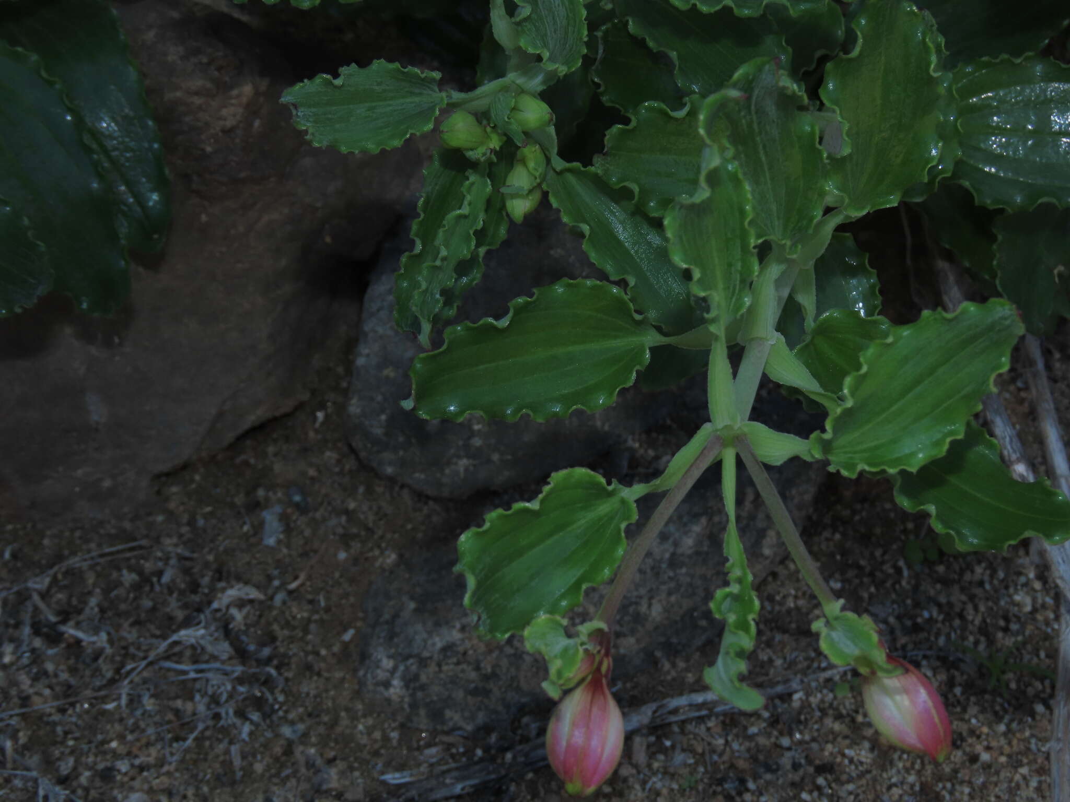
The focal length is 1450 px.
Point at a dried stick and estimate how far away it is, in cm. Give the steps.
Location: (989, 400)
Edge pixels: (938, 257), (1025, 481)
Size in the image = √((1025 - 938)² + (481 - 257)²) = 240 px
Physical size ≈ 8.0 cm
Distance = focal length × physical size / size in the image = 1450 × 8.0 / 240 = 48.3 cm
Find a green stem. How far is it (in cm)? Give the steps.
Location: (653, 531)
Edge pixels: (597, 619), (715, 437)
Size in the image = √((715 - 597)² + (619 - 437)²) = 217 px
Physical size ≈ 5.4 cm
Distance = focal length × physical size / size in the image = 1450 × 5.4 / 217 = 36.1 cm
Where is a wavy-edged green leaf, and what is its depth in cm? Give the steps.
Location: (536, 356)
Edge pixels: (414, 390), (652, 326)
Size in the image = √((652 - 414)² + (390 - 326)²) = 246 px
Physical size ≈ 6.6 cm
Distance = focal length × physical size / size in the image = 1450 × 6.6 / 246 = 38.9 cm
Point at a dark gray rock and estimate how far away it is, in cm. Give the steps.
Location: (647, 628)
Edge pixels: (361, 685), (810, 506)
Size in the image = √((810 - 361)² + (685 - 506)²) = 483 px
Physical size ≈ 16.5 cm
Distance = focal length × physical size / size in the image = 1450 × 16.5 / 483 = 49.5 cm
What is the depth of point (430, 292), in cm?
39.7
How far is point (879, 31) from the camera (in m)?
0.365
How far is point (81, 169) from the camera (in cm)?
44.4
